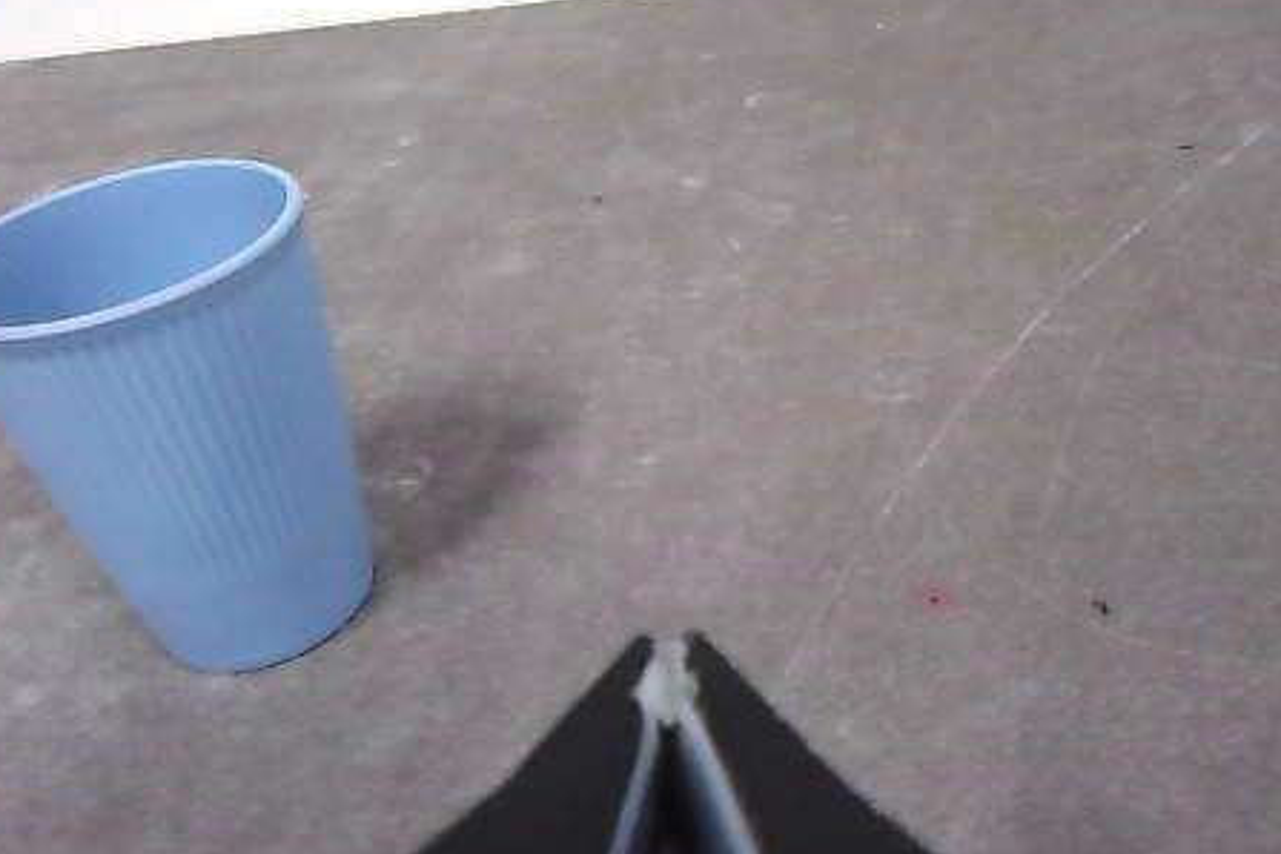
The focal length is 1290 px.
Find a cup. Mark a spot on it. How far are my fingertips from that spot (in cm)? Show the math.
Where the fingertips would meet: pixel (669, 666), depth ≈ 13.4 cm
Cup: pixel (127, 319), depth ≈ 25.3 cm
Ahead = object depth − fingertip depth = 25.3 − 13.4 = 11.9 cm
Right of the fingertips ≈ -10.6 cm
Down from the fingertips ≈ -4.5 cm
Straight-line distance = √(ahead² + right² + down²) = √(11.9² + (-10.6)² + (-4.5)²) = 16.6 cm
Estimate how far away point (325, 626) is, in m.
0.319
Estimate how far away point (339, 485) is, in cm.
30.6
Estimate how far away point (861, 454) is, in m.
0.350
